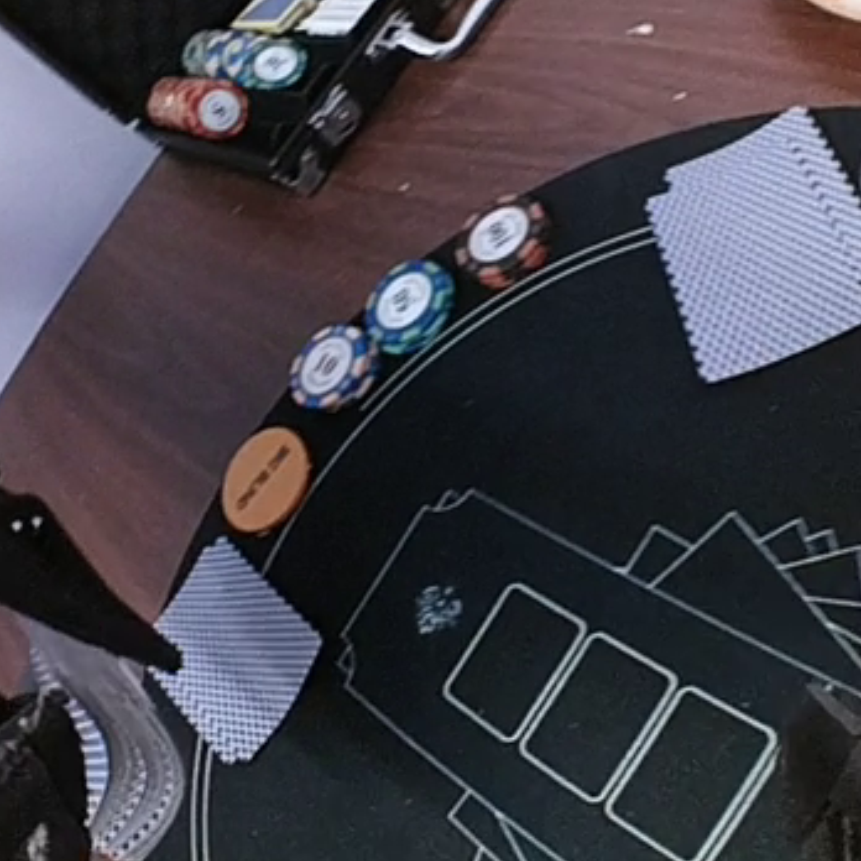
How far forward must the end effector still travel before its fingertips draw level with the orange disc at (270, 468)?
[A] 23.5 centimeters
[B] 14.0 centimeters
A
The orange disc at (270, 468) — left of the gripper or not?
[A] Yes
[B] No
A
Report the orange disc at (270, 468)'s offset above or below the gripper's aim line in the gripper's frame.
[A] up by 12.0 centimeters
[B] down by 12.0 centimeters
B
